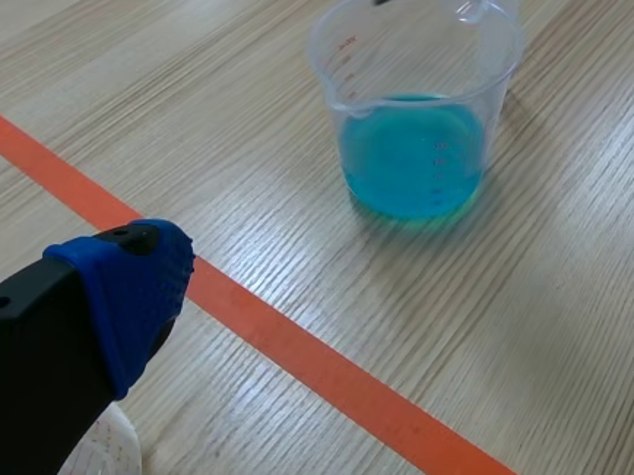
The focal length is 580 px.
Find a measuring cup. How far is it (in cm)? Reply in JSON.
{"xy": [414, 69], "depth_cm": 30.7}
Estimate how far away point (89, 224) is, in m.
0.303
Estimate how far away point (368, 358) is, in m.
0.243
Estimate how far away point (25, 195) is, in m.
0.321
